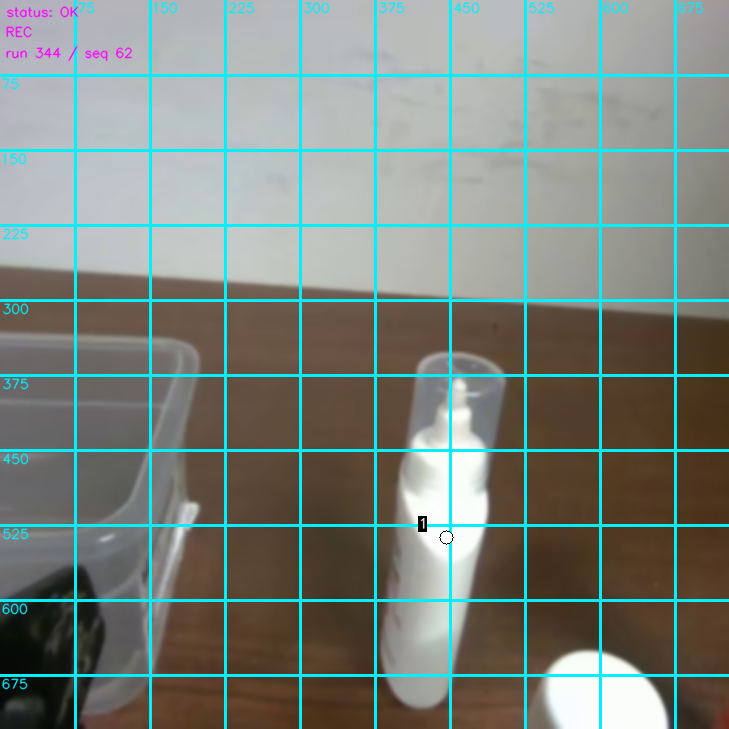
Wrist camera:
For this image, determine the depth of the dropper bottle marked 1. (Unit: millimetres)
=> 217
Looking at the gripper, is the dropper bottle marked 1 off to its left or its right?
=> right
